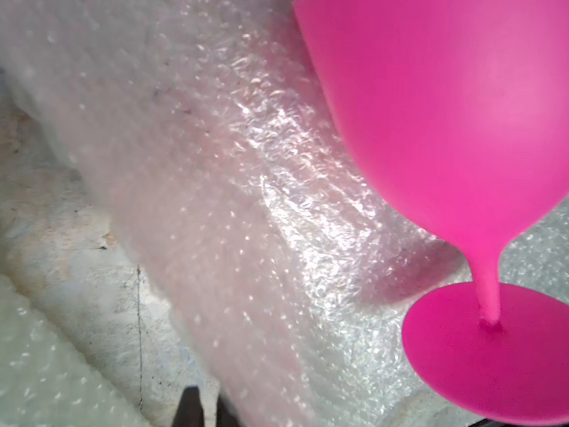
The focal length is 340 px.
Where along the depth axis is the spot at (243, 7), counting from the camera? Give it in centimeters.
Estimated at 12.7 centimeters.
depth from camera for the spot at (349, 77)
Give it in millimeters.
Approximately 100 millimeters.
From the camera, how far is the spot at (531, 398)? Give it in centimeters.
About 14.1 centimeters from the camera.
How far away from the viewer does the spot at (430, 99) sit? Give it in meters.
I'd estimate 0.094 meters.
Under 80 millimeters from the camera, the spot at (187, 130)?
no
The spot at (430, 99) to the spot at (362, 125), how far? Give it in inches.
About 0.7 inches.
